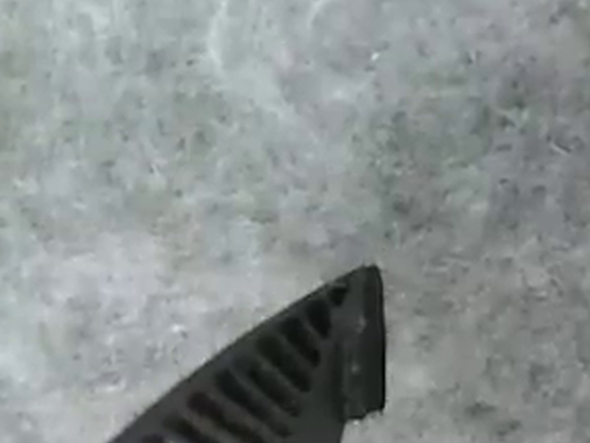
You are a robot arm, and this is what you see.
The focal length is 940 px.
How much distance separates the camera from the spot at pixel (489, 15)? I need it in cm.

About 13.0 cm.

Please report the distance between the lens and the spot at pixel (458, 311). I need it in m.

About 0.140 m.

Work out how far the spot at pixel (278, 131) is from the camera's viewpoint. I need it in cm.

About 13.7 cm.

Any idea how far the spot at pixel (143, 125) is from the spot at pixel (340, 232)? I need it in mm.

About 32 mm.

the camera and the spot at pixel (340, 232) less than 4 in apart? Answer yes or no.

No.

